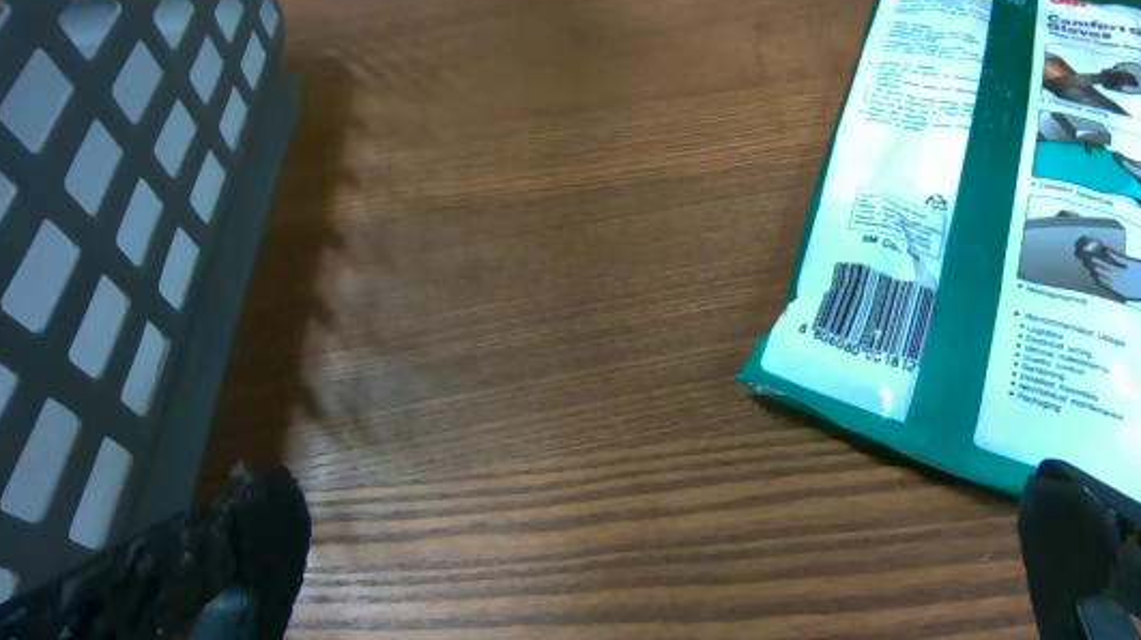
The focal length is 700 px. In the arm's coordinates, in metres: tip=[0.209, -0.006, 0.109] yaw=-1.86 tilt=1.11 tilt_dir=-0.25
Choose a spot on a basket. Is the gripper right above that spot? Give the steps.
Basket: at (138, 99)
Spot straight below the gripper: below the image
Error right in the image ≈ -0.165 m
Error up in the image ≈ 0.134 m
Image right, in the arm's axes = (cos(yaw), sin(yaw)) = (cos(-1.86), sin(-1.86)) = (-0.285, -0.958)
Image up, in the arm's axes = (-sin(yaw), cos(yaw)) = (0.958, -0.285)
Move = error right * image right + error up * image up = -0.165 * (-0.285, -0.958) + 0.134 * (0.958, -0.285) = (0.175, 0.120) m
Goal = tip + move = (0.209, -0.006) + (0.175, 0.120) = (0.384, 0.114) m
Length of the move = sqrt(0.175^2 + 0.120^2) = 0.212 m
Lined up (within 0.02 m)? 0.212 >= 0.02, so no
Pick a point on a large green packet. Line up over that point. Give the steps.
Large green packet: at (983, 336)
Spot straight below the gripper: below the image
Error right in the image ≈ 0.094 m
Error up in the image ≈ 0.086 m
Image right, in the arm's axes = (cos(yaw), sin(yaw)) = (cos(-1.86), sin(-1.86)) = (-0.285, -0.958)
Image up, in the arm's axes = (-sin(yaw), cos(yaw)) = (0.958, -0.285)
Move = error right * image right + error up * image up = 0.094 * (-0.285, -0.958) + 0.086 * (0.958, -0.285) = (0.056, -0.115) m
Goal = tip + move = (0.209, -0.006) + (0.056, -0.115) = (0.265, -0.121) m
Length of the move = sqrt(0.056^2 + (-0.115)^2) = 0.128 m
Already lined up (within 0.02 m)? 0.128 >= 0.02, so no
